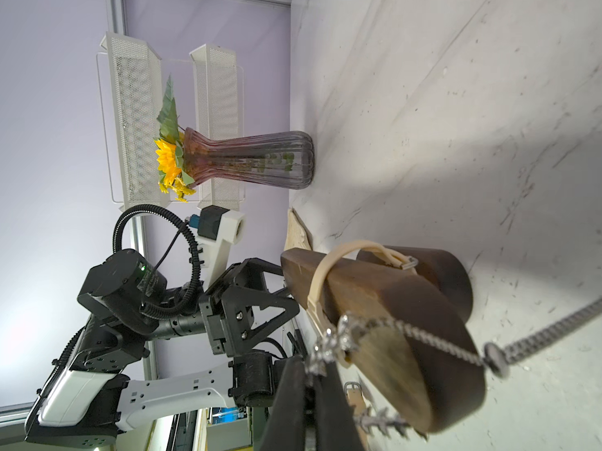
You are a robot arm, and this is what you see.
Is the surface at [96, 294] less than 0.41 m from the camera? Write 1 for yes and 0 for no. Answer: 1
Which is at less depth: the surface at [591, 419] or the surface at [67, 279]? Answer: The surface at [591, 419]
Which one's further back, the surface at [467, 366] or the surface at [152, 241]? Answer: The surface at [152, 241]
How far back from the lens is the surface at [590, 272], in m? Answer: Approx. 0.107 m
please estimate depth for the surface at [177, 142]
Use m. Answer: Approx. 0.425 m
Any idea how far the surface at [177, 142] is from the surface at [590, 272], in m? Answer: Approx. 0.462 m
What distance is there between the surface at [467, 366] and the surface at [152, 241], in m? Answer: Approx. 0.798 m
